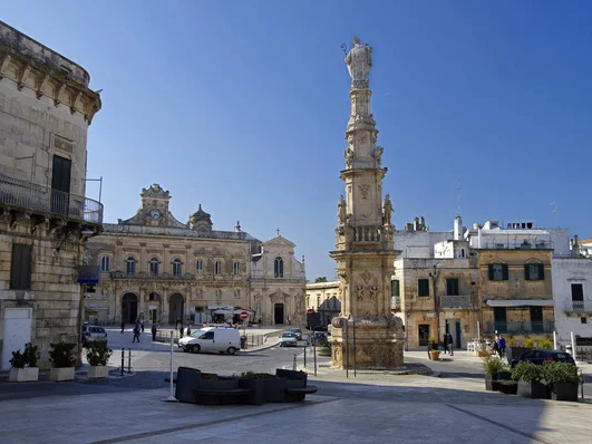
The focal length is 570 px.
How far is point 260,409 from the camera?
11585 mm

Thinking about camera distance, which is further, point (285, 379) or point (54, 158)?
point (54, 158)

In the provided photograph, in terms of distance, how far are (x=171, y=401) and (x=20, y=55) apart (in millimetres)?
12595

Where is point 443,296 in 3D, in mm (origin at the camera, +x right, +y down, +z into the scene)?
(10599, 5343, 41107)

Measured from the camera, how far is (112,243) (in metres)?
60.4

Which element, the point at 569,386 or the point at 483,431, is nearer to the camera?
the point at 483,431

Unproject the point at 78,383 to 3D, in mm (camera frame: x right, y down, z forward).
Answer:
(-6386, 4733, 16623)

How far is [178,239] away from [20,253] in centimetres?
4566

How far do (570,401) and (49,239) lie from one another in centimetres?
1677

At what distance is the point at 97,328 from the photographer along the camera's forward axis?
35997mm

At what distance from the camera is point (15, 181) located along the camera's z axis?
18136mm

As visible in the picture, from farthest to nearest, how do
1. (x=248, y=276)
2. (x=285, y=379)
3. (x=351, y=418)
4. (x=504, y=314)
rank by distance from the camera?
(x=248, y=276), (x=504, y=314), (x=285, y=379), (x=351, y=418)

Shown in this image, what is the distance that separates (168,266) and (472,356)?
1503 inches

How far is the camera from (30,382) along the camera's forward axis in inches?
641

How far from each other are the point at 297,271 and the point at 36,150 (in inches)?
2012

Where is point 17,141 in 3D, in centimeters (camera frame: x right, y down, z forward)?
(-920, -267, 1865)

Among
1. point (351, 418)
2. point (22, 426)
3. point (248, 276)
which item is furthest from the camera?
point (248, 276)

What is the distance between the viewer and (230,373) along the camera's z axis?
878 inches

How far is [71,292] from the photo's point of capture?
20.5 m

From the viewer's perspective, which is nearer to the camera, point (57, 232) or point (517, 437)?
point (517, 437)

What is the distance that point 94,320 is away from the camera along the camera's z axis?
5783cm

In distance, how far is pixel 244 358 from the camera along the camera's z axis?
99.8 feet

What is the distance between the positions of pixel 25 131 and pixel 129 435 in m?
13.9
